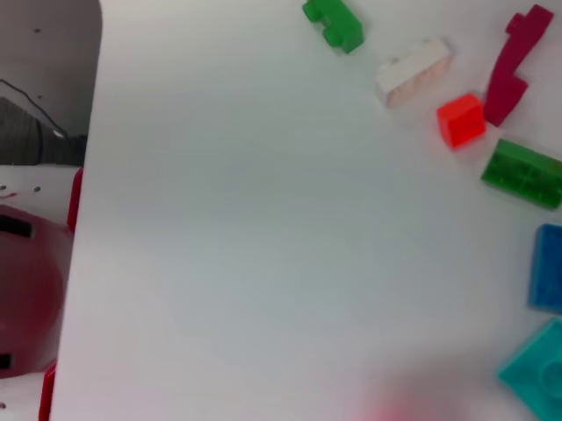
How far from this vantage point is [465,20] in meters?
0.239

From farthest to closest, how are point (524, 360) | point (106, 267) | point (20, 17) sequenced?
point (20, 17)
point (106, 267)
point (524, 360)

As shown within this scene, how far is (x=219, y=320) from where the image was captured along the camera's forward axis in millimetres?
227

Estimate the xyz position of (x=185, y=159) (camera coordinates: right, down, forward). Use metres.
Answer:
(-0.046, -0.025, 0.245)

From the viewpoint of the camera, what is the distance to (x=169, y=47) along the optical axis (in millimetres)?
259

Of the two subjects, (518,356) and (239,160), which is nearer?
(518,356)

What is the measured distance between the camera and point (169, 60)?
25.8cm

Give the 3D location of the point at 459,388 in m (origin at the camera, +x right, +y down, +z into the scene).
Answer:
(0.067, 0.068, 0.207)

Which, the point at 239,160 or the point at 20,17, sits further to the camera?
the point at 20,17

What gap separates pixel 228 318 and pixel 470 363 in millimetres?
99

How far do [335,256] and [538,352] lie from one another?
0.278 ft

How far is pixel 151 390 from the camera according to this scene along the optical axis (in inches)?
8.84

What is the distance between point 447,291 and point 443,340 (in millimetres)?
19

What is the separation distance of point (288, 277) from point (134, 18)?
0.493 feet

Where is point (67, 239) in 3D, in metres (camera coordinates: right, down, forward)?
(-0.288, 0.034, 0.705)

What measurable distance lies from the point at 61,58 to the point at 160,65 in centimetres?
58.4

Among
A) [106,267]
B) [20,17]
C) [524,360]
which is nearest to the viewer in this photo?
[524,360]

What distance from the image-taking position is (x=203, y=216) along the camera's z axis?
23.8cm

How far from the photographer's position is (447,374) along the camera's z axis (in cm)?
20.9

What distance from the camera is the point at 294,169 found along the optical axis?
0.775 ft

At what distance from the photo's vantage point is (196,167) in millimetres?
244

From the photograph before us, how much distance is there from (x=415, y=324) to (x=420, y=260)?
26 millimetres
